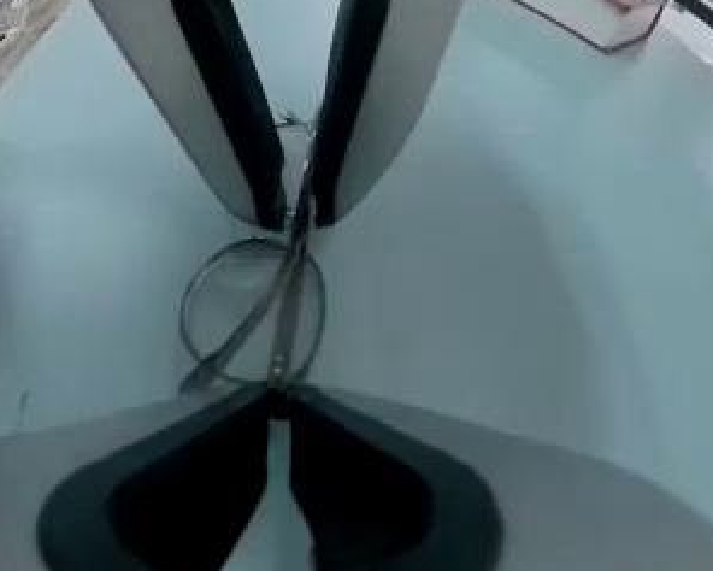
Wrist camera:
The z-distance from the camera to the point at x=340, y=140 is 11.0 cm.
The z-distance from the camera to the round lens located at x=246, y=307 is 13.7 cm.
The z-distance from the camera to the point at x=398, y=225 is 16.4 cm.
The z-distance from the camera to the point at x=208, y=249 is 14.5 cm.
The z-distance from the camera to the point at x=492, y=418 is 13.3 cm.
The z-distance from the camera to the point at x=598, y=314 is 15.8 cm.
